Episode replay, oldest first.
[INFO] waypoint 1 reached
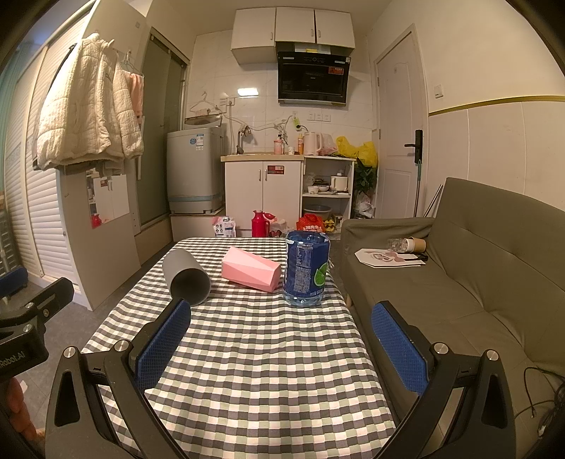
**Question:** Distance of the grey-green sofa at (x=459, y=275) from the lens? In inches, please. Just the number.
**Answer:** 28.3

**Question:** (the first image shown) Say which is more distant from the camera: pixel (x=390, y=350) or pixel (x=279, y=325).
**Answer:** pixel (x=279, y=325)

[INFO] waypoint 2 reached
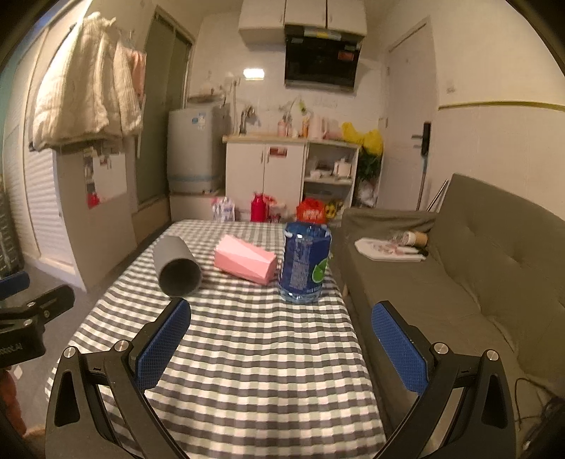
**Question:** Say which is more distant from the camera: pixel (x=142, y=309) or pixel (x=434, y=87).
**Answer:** pixel (x=434, y=87)

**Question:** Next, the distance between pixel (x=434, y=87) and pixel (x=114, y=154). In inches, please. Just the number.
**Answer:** 86.5

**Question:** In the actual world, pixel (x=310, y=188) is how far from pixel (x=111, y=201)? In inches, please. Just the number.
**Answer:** 68.5

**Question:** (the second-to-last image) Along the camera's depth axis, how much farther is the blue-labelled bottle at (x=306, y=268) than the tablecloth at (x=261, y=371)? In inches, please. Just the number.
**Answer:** 3.9

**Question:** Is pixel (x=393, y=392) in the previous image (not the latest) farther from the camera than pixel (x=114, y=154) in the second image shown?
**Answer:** nope

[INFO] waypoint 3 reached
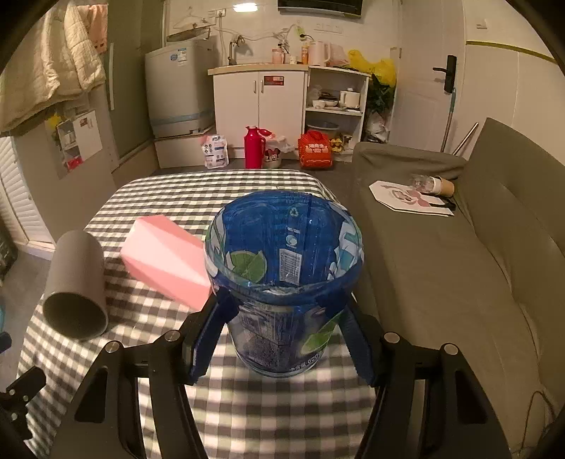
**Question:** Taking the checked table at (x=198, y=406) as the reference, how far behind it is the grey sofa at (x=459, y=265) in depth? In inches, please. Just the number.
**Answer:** 14.4

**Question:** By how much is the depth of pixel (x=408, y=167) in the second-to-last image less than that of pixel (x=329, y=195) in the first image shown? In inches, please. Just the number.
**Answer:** 22.0

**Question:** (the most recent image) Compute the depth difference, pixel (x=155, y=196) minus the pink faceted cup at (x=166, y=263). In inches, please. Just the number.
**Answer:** 6.7

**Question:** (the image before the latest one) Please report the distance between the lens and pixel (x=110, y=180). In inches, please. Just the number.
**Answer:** 41.3

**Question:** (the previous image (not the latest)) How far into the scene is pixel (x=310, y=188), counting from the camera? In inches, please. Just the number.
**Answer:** 82.3

